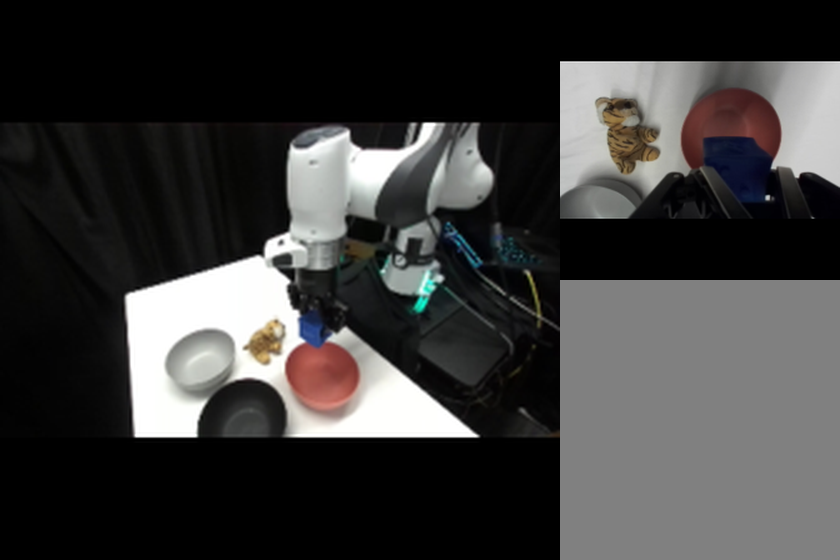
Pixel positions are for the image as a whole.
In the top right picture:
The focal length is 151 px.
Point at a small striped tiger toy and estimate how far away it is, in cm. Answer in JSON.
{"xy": [628, 133], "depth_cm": 28.0}
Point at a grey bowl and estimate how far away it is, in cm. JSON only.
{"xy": [594, 200], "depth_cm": 34.6}
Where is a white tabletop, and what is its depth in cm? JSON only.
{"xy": [810, 100], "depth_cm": 31.2}
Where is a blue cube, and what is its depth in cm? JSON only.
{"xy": [736, 169], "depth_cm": 11.9}
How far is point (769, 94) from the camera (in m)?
0.31
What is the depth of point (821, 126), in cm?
32.7
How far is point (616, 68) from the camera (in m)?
0.29
